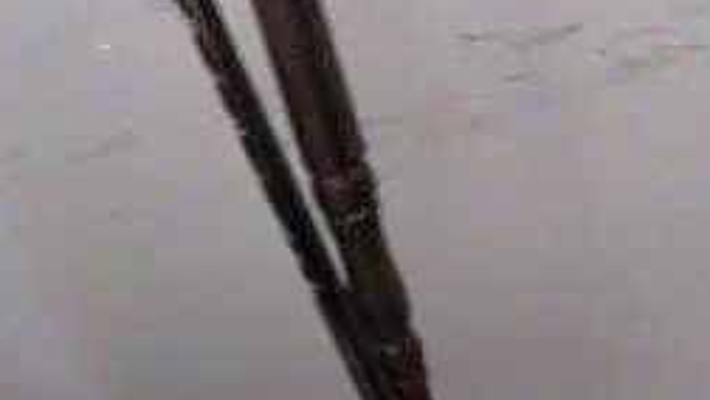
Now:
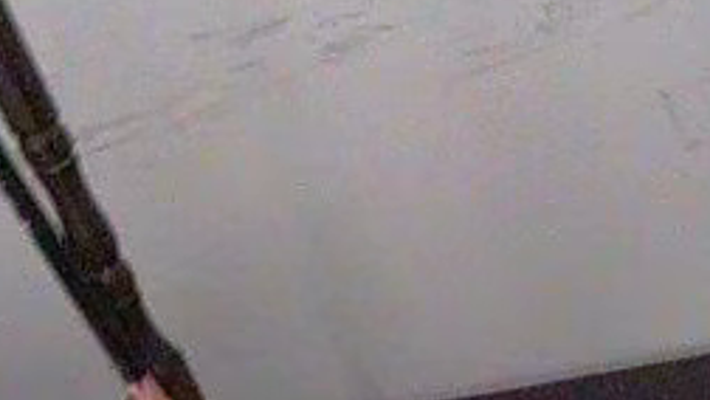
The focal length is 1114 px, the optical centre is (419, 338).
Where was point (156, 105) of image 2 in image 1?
[411, 113]
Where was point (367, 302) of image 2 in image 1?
[620, 357]
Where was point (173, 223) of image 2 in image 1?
[409, 245]
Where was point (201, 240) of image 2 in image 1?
[438, 267]
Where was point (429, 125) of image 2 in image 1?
out of view
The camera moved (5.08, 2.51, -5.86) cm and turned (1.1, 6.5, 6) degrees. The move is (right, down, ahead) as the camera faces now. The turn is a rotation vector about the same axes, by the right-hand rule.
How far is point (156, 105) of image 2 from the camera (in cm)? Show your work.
Same point in image 1: (411, 113)
Lens distortion: small
With the camera's turn undone = (411, 113) rotated by (-1.1, -6.5, -6) degrees = (262, 142)
Shift in x = 262 - 156 = 106 px
Pixels from centre = 262 - 419 = -157 px
Depth = (focal length * move right - pixels from centre * move ahead) / shift = (1114 * 5.08 - (-157) * (-5.86)) / 106 = (5659.12 - 920.02) / 106 = 4739.1 / 106 = 44.7 cm
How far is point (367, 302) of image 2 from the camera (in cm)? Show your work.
Same point in image 1: (620, 357)
Lens distortion: small
With the camera's turn undone = (620, 357) rotated by (-1.1, -6.5, -6) degrees = (494, 364)
Shift in x = 494 - 367 = 127 px
Pixels from centre = 494 - 419 = 75 px
Depth = (focal length * move right - pixels from centre * move ahead) / shift = (1114 * 5.08 - 75 * (-5.86)) / 127 = (5659.12 - (-439.5)) / 127 = 6098.62 / 127 = 48.0 cm
